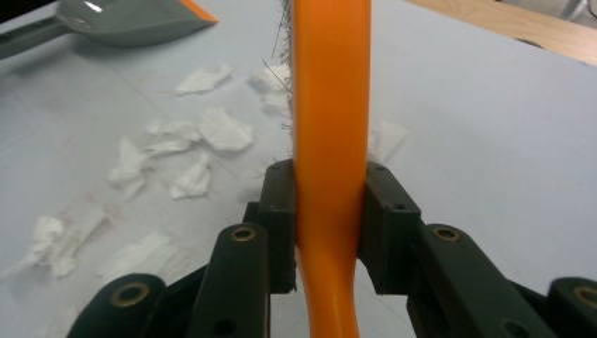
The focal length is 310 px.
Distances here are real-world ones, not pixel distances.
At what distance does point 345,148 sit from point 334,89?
17 mm

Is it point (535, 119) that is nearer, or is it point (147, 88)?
point (535, 119)

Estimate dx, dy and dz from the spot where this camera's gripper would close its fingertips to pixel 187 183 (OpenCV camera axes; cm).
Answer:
(-9.5, 0.5, 12.8)

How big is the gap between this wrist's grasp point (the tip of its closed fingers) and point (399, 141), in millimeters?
161

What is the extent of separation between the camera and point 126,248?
21.8cm

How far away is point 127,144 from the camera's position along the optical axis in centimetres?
27.5

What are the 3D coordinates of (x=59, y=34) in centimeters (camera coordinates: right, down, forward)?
(-27.2, -15.3, 34.7)

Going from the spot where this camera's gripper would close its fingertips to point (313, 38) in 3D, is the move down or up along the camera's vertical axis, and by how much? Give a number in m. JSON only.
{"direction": "up", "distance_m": 0.042}

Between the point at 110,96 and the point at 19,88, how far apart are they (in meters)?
0.115

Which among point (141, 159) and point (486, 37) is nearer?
point (141, 159)

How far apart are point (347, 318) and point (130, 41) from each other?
37.6 centimetres

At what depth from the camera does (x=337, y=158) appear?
0.088 metres

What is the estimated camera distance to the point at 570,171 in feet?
0.732

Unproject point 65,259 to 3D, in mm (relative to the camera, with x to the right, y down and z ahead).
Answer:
(-167, 66, 218)

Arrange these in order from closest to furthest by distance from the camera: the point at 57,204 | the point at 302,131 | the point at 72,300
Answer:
the point at 302,131 < the point at 72,300 < the point at 57,204

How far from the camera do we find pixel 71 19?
0.363 m

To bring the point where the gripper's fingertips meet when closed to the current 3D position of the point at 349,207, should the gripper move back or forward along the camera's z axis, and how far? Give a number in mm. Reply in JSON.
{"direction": "back", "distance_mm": 21}

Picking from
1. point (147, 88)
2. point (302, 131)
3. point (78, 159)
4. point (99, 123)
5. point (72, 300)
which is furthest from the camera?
point (147, 88)

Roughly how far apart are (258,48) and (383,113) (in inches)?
6.40

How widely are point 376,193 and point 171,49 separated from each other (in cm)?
34.9

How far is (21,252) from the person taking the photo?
0.224 m

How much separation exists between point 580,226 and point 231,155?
0.253 m

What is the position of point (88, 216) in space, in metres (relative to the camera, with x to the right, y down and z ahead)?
(-0.164, 0.037, 0.238)

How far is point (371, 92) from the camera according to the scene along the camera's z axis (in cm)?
28.6

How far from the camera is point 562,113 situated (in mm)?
252

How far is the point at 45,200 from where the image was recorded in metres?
0.249

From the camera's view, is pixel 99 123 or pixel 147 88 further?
pixel 147 88
